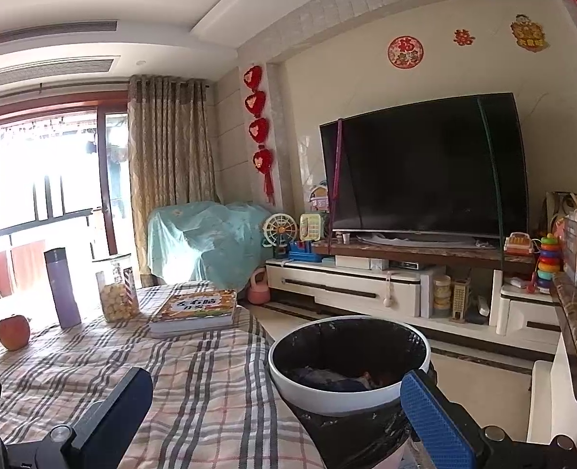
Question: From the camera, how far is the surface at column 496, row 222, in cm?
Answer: 115

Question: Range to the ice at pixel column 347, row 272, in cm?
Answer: not in this picture

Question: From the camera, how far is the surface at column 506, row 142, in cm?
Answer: 105

